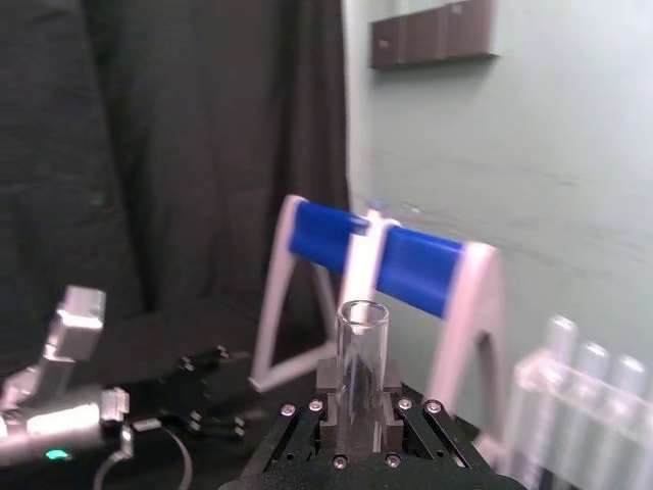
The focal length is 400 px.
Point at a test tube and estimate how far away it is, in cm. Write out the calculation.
Position in the image: (361, 319)
Edges: (338, 376), (383, 378)
Size in pixels = √((383 - 338)² + (378 - 376)²) = 45 px
Real size ≈ 1.6 cm
Distance from the camera = focal length · real size / size in pixels = 400 · 1.6 / 45 = 14.2 cm
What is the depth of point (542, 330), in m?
0.716
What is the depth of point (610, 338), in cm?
63.3
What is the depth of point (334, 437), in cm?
13.6
